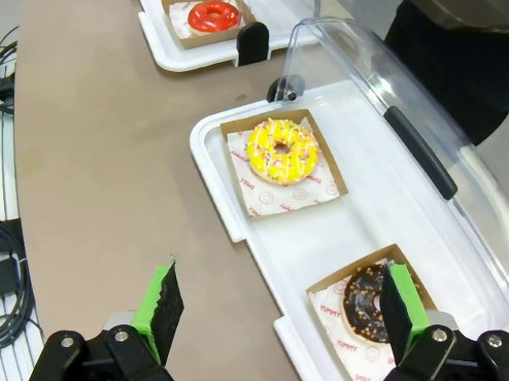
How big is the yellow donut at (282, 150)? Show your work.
Actual size ≈ 9.2 cm
Edge pixels: (250, 136), (313, 167)
Size in the image = √((313 - 250)² + (167 - 136)²) = 70 px
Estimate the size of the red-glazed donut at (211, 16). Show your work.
Actual size ≈ 9.1 cm
Edge pixels: (187, 19), (239, 13)
Size in the image = √((239 - 187)² + (19 - 13)²) = 52 px
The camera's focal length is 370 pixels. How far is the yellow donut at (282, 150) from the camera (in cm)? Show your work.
Distance from the camera = focal length · actual size / size in the image = 370 · 9.2 / 70 = 48.6 cm
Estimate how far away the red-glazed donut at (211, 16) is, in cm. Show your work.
Distance from the camera = focal length · actual size / size in the image = 370 · 9.1 / 52 = 64.8 cm
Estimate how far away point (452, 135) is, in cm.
35.1
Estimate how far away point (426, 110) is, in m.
0.36
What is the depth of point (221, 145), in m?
0.49
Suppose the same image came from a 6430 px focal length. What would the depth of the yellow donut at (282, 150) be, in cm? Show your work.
Distance from the camera = focal length · actual size / size in the image = 6430 · 9.2 / 70 = 845.1 cm
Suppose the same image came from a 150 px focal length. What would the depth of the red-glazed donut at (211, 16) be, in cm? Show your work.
Distance from the camera = focal length · actual size / size in the image = 150 · 9.1 / 52 = 26.2 cm
